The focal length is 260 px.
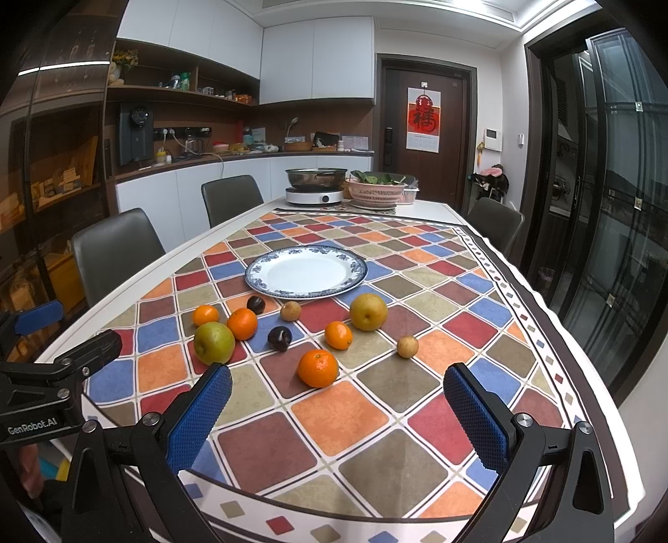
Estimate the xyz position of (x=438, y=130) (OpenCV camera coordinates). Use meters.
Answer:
(0.981, -1.528, 2.034)

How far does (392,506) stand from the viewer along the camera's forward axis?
13.5 cm

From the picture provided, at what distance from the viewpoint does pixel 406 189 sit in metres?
1.054

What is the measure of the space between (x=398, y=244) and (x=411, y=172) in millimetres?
2047

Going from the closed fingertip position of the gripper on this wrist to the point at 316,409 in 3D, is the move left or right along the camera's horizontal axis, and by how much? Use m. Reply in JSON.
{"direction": "left", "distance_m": 0.021}

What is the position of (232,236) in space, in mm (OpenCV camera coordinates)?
(-291, -141, 660)

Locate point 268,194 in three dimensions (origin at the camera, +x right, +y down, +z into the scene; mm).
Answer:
(-596, -796, 2051)

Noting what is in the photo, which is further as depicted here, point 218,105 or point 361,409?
point 218,105

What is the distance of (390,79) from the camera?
187.4cm

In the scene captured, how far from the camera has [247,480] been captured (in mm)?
149

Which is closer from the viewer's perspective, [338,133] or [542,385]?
[542,385]

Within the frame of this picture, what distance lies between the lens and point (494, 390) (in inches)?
8.99

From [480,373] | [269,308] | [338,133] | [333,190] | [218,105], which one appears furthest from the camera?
[338,133]

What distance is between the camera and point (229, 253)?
1.806 ft

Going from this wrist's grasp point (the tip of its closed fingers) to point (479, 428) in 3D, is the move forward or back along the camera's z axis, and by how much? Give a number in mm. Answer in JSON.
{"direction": "back", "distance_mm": 59}

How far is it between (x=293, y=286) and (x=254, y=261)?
119 mm

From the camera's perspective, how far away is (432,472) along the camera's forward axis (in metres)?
0.157

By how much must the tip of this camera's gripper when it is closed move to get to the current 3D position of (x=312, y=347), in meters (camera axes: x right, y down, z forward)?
(-0.031, 0.034, 0.166)

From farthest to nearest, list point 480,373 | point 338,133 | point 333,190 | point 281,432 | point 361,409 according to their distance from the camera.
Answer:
point 338,133, point 333,190, point 480,373, point 361,409, point 281,432

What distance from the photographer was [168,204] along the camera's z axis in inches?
40.23

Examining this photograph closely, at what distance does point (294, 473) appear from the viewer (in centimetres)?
16.1

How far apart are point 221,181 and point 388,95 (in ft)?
6.495

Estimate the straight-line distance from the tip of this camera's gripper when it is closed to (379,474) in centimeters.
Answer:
11.7

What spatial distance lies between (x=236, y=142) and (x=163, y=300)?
7.582ft

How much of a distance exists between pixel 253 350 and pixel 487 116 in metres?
2.658

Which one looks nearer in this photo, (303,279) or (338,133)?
(303,279)

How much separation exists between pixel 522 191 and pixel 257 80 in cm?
240.4
